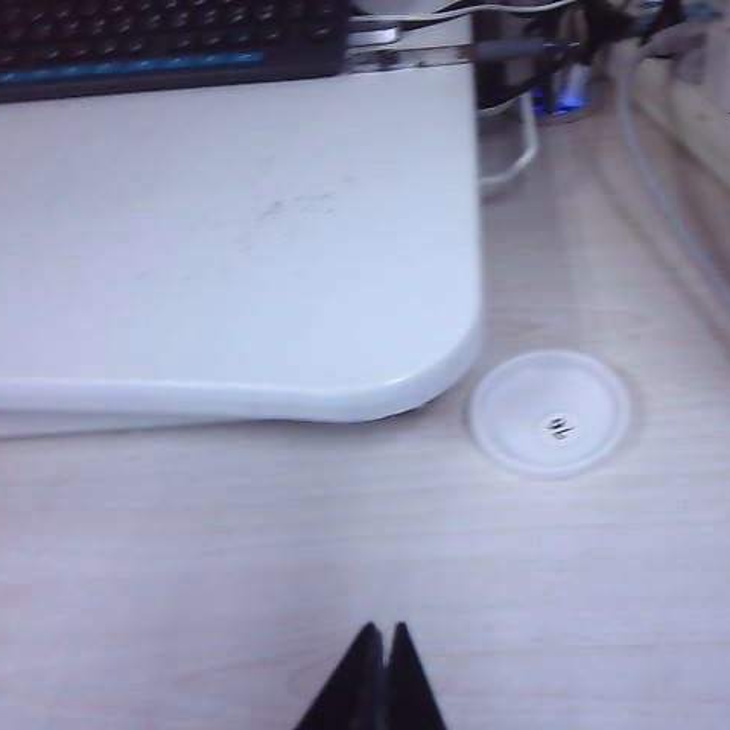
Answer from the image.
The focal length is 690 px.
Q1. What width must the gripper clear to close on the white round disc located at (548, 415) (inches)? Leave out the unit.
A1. 2.8

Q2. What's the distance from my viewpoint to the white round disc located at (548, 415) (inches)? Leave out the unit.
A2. 12.0

